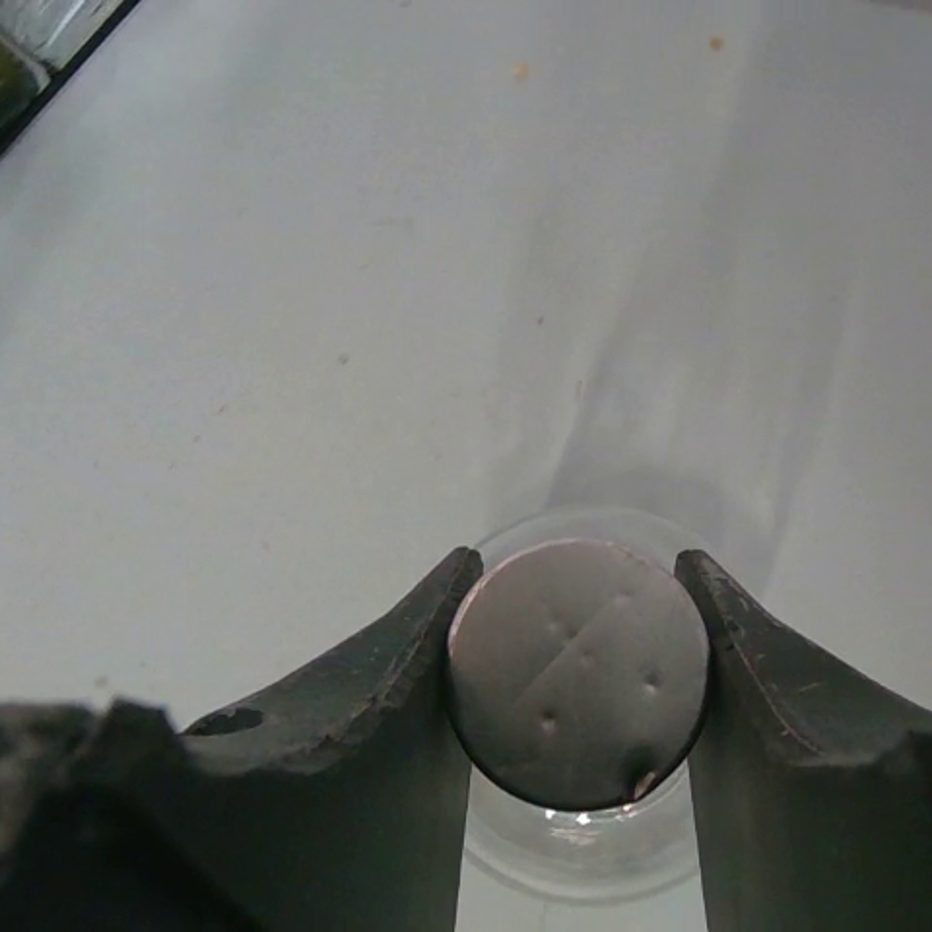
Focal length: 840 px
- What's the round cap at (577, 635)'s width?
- 3.0 cm
